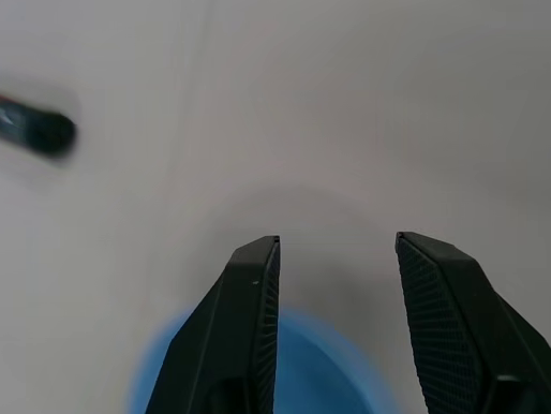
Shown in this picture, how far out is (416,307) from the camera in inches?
3.34

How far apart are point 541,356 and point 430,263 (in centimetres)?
2.3

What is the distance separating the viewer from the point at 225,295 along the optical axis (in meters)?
0.071

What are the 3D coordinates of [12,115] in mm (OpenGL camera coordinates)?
(-215, 75, -357)

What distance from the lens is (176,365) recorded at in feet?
0.207

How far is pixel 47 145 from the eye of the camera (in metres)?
0.345

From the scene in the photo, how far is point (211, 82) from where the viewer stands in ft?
0.836

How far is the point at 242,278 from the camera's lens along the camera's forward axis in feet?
0.245

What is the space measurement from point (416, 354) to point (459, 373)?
0.022 m

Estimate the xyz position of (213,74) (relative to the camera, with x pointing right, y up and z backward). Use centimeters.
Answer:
(-3.6, 7.8, -25.4)

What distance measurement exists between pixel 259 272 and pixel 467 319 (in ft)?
0.115

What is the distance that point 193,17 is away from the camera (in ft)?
0.863

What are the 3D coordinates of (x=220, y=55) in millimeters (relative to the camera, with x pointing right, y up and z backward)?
(-32, 89, -251)

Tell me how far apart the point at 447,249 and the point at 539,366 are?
1.09 inches

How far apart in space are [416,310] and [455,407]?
0.022m

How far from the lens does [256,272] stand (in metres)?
0.075

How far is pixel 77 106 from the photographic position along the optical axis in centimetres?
32.6
